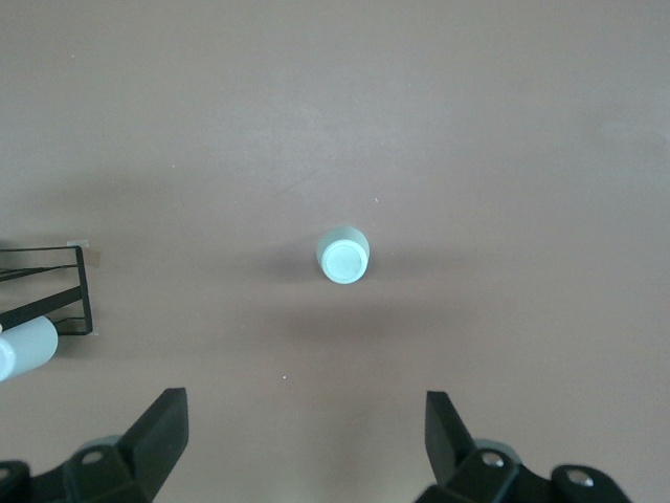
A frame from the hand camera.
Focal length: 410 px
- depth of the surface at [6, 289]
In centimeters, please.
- Approx. 58.4 centimeters
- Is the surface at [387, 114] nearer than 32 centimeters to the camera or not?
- No
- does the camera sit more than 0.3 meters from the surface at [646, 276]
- Yes
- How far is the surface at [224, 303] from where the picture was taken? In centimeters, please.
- Approx. 59.4 centimeters
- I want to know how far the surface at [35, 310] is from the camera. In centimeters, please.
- Approx. 48.4 centimeters
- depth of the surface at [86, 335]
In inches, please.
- Approx. 23.6 inches
